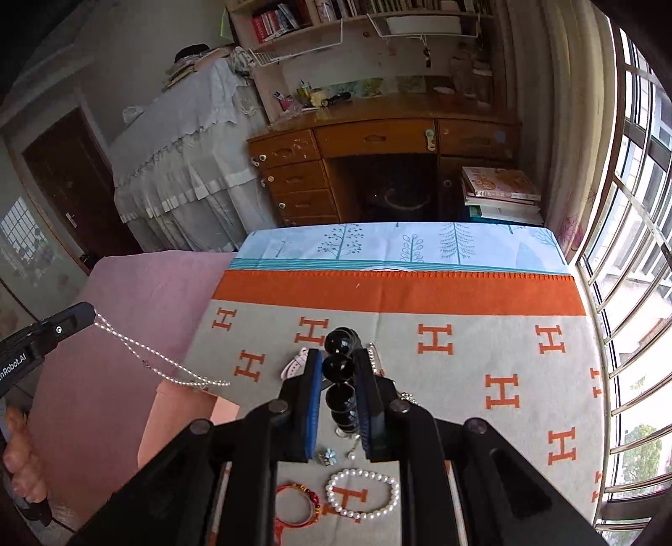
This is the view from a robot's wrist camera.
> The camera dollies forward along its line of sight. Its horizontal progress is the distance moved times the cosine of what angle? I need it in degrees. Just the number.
46
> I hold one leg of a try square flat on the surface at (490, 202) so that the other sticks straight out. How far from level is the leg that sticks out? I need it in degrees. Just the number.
3
